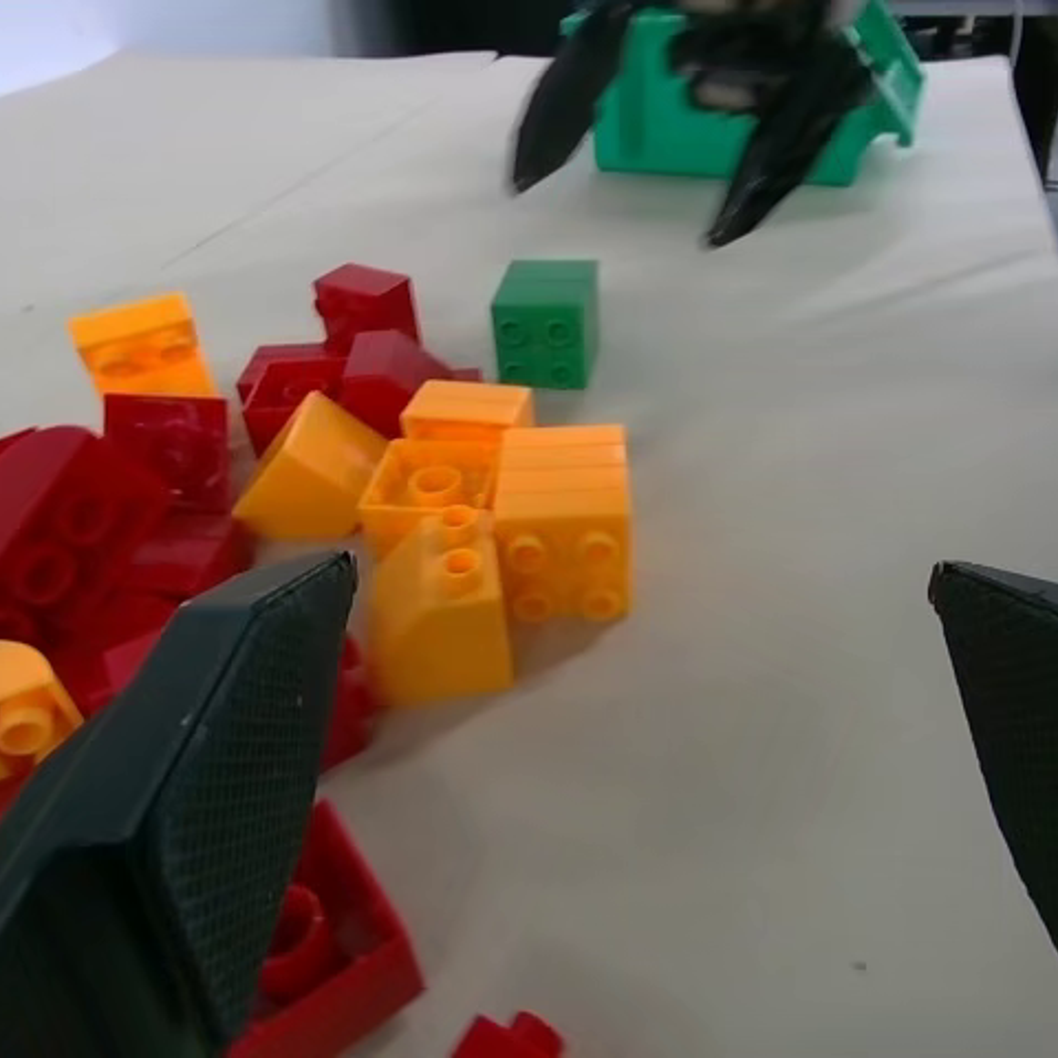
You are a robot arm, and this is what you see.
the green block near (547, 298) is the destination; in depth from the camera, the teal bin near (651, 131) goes closer
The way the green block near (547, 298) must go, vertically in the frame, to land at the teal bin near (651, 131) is up.
